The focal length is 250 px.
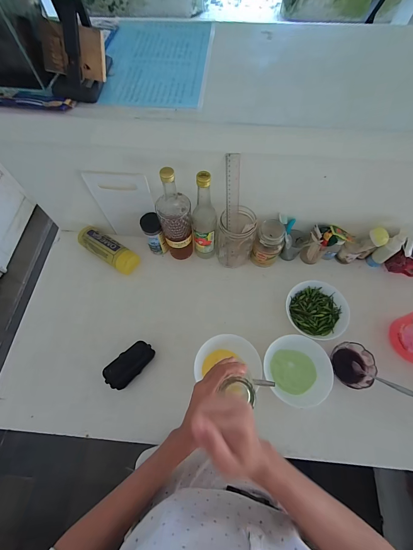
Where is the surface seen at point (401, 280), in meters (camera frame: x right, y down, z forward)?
(0.508, 0.015, 0.653)

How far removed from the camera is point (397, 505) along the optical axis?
3.222 feet

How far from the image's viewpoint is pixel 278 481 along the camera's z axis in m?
0.258

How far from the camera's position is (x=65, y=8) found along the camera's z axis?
369mm

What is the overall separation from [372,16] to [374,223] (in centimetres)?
225.4

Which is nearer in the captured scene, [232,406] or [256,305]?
[232,406]

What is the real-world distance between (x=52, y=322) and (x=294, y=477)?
612 millimetres

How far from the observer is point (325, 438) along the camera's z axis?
54.3 centimetres

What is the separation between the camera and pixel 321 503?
268mm

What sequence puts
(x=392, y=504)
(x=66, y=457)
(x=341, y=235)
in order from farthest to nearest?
1. (x=66, y=457)
2. (x=392, y=504)
3. (x=341, y=235)

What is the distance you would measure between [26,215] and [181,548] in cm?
188.1

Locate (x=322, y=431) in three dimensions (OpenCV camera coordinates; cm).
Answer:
(25.4, 34.4, 55.0)

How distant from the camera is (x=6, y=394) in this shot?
56.6 centimetres

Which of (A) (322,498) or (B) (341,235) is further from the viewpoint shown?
(B) (341,235)

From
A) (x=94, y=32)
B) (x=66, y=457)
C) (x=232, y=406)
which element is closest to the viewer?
(x=232, y=406)

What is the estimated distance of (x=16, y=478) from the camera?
109.6cm

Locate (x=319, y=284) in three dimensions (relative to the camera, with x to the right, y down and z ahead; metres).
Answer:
(0.284, 0.024, 0.632)

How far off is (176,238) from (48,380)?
0.438 meters

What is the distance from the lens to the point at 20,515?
3.480ft

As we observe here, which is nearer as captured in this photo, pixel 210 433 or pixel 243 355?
pixel 210 433

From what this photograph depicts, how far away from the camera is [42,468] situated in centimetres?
113.0

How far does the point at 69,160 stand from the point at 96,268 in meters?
0.300

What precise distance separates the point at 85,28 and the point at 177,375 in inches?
26.53
